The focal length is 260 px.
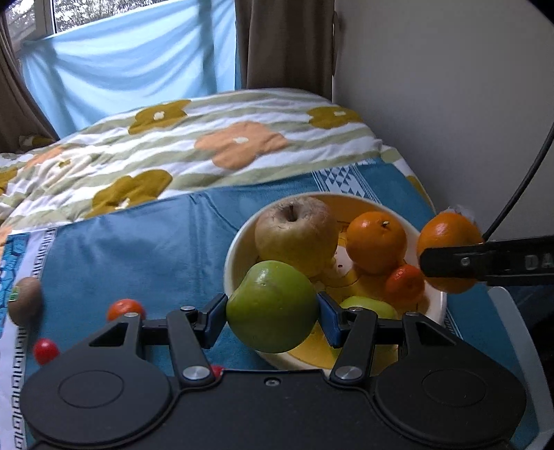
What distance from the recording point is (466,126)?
579 millimetres

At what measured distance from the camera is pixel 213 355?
194 millimetres

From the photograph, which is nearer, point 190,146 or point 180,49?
point 190,146

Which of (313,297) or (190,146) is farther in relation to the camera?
(190,146)

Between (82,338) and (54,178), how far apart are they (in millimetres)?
872

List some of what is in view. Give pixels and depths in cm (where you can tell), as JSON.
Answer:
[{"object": "yellowish apple", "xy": [294, 232], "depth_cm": 20.4}, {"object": "flowered quilt", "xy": [207, 138], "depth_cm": 79.8}, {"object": "bowl", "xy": [231, 258], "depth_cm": 22.0}, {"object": "green apple", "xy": [273, 306], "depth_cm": 11.7}, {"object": "kiwi", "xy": [24, 301]}, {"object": "smaller mandarin", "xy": [403, 287], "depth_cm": 19.9}]

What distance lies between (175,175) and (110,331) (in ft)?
2.188

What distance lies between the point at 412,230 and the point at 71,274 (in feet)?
1.297

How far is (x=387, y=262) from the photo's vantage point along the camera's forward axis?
0.218 m

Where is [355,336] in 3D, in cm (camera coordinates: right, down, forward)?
(2.9, 3.4, 8.3)

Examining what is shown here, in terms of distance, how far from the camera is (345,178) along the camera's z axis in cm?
34.9

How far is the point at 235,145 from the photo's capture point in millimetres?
766

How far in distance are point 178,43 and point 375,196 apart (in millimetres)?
1409

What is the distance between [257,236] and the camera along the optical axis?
221mm

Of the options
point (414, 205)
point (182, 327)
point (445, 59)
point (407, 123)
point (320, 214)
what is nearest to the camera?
point (182, 327)

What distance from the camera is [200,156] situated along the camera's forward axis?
0.728m

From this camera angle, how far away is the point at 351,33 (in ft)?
2.979

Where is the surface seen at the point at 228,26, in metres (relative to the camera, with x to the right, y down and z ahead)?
(-0.248, -1.190, 1.052)
